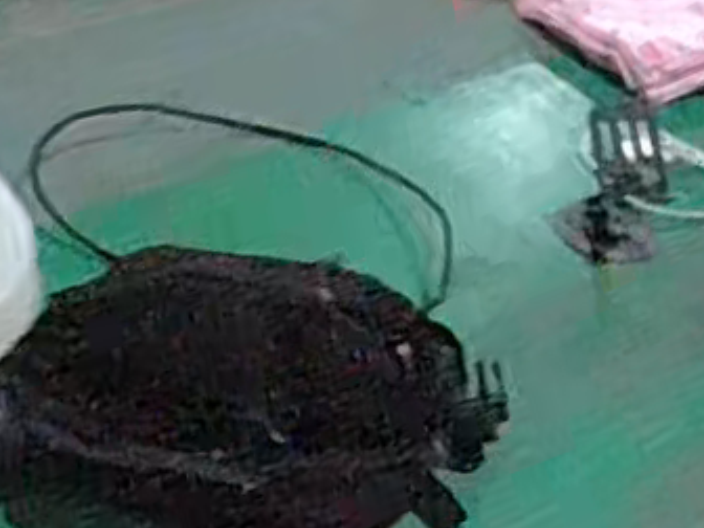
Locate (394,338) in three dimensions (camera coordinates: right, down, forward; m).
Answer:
(0.027, 0.047, 0.836)

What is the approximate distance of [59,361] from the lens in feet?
2.56

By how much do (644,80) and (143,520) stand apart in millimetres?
673

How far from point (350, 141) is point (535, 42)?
0.30 m

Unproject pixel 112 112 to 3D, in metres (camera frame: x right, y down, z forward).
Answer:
(-0.193, -0.122, 1.067)

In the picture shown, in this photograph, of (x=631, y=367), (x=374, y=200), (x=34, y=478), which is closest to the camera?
(x=34, y=478)

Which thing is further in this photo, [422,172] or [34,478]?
[422,172]

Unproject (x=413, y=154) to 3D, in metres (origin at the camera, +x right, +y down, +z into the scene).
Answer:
(0.050, -0.090, 1.078)

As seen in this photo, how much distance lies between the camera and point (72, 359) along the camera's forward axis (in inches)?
30.86

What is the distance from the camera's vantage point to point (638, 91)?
4.032ft

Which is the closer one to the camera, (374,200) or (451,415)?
(451,415)

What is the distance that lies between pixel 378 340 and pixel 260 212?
228mm

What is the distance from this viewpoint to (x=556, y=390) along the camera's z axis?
2.852ft

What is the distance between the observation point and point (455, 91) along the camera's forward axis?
117.9 centimetres

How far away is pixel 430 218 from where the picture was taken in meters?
1.00

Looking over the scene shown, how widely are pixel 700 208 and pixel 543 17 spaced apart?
1.121 ft

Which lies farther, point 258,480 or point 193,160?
point 193,160

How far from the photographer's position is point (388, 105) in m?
1.14

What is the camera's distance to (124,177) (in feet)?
3.40

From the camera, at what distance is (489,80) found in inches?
47.40

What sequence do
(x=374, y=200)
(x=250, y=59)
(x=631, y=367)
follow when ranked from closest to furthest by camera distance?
1. (x=631, y=367)
2. (x=374, y=200)
3. (x=250, y=59)

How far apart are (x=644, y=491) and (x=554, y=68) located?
1.822ft

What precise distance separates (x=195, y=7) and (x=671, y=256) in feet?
1.74
